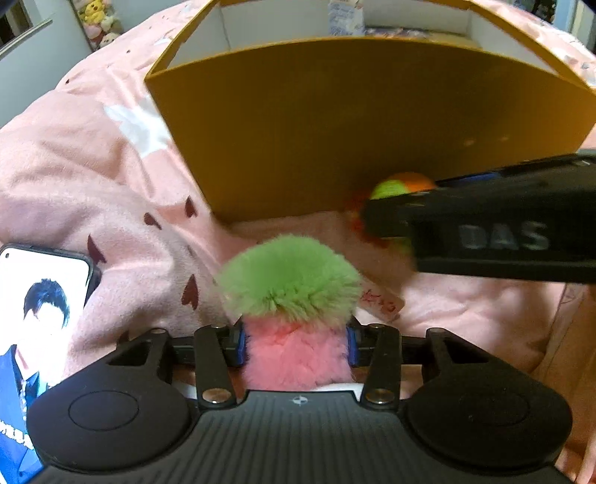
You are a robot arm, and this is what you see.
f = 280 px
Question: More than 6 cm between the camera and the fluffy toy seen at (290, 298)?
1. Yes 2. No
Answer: 1. Yes

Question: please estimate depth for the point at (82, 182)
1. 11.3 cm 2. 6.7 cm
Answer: 1. 11.3 cm

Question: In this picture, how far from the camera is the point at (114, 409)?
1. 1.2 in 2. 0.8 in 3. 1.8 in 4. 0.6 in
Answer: 3. 1.8 in

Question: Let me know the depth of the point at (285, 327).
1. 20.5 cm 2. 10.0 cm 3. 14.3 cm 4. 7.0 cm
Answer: 2. 10.0 cm

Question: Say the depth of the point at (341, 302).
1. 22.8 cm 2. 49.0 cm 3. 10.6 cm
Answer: 3. 10.6 cm

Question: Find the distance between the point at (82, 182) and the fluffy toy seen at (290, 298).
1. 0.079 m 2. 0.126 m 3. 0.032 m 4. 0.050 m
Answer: 2. 0.126 m

